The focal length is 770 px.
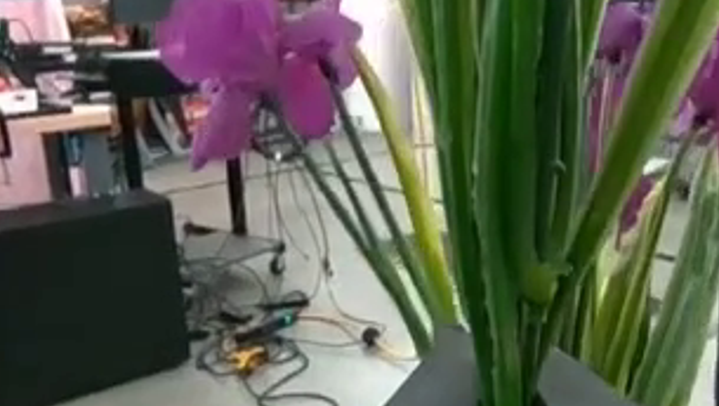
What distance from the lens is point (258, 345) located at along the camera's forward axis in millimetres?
2628

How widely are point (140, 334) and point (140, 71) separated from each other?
1.020 metres

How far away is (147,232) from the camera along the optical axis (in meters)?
2.389

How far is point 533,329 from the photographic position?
0.279 feet

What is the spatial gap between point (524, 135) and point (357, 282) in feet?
10.162

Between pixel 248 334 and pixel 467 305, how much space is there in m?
2.705

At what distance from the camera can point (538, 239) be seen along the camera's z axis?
8.3 cm

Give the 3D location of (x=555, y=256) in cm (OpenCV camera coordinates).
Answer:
(2.2, 0.6, 8.4)

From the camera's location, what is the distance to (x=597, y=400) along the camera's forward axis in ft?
0.257

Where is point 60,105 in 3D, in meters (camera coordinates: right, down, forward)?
(-0.945, -0.309, 2.520)

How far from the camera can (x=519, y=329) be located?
0.085 meters

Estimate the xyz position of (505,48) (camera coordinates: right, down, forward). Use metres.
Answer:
(0.015, -0.016, 0.079)

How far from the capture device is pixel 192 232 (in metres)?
3.575

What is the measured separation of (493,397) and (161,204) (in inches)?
94.14

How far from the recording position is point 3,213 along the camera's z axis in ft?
7.730

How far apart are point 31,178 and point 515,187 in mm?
2782

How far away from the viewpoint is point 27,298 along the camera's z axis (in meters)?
2.242
